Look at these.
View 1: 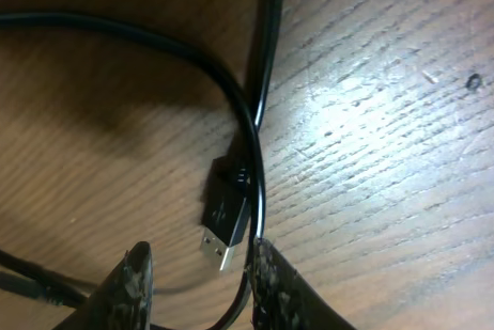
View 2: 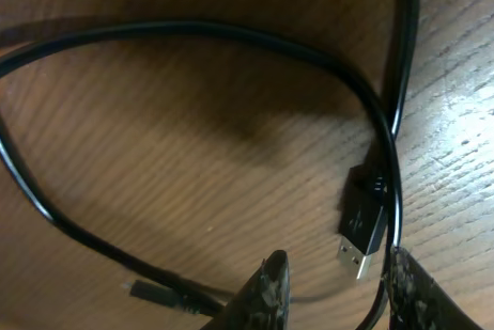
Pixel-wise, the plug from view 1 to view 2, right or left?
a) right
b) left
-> a)
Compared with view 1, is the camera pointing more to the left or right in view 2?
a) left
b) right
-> a)
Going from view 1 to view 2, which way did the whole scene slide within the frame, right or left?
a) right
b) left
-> a)
